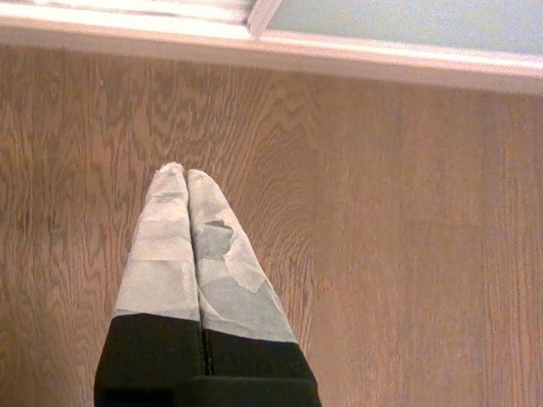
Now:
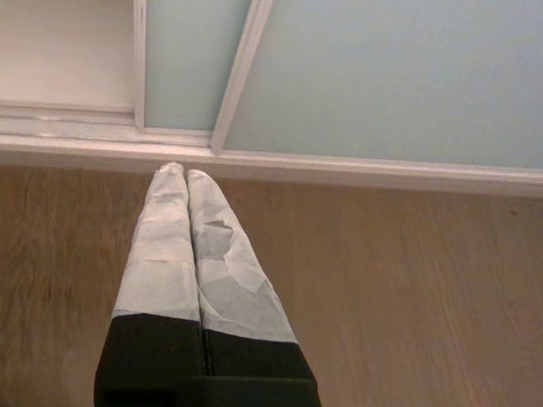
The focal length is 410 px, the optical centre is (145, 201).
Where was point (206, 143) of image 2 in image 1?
[243, 18]
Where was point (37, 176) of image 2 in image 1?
[4, 58]
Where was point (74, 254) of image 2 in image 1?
[57, 169]
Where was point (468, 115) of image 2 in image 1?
out of view
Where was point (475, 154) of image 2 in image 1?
out of view
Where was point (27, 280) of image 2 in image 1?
out of view
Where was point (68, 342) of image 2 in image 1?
[53, 279]
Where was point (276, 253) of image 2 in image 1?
[318, 173]
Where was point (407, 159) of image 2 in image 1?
[530, 51]
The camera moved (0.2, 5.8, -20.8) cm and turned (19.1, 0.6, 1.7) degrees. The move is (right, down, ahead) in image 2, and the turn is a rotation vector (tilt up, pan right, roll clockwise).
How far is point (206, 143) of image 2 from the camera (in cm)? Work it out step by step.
In image 1: (243, 18)
Lens distortion: small
Without the rotation = (243, 18) rotated by (-19.1, -0.6, -1.7) degrees = (227, 163)
Disparity in x = 227 - 206 = 21 px
Pixels from centre = 227 - 145 = 82 px
Depth = (focal length · move right - pixels from centre · move ahead) / disparity = (410 · 0.2 - 82 · (-20.8)) / 21 = (82 - (-1705.6)) / 21 = 1787.6 / 21 = 85.1 cm
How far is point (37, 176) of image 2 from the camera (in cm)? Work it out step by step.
In image 1: (4, 58)
Lens distortion: small
Without the rotation = (4, 58) rotated by (-19.1, -0.6, -1.7) degrees = (5, 204)
Disparity in x = 5 - 37 = -32 px
Pixels from centre = 5 - 145 = -140 px
Depth = (focal length · move right - pixels from centre · move ahead) / disparity = (410 · 0.2 - (-140) · (-20.8)) / (-32) = (82 - 2912) / (-32) = -2830 / (-32) = 88.4 cm
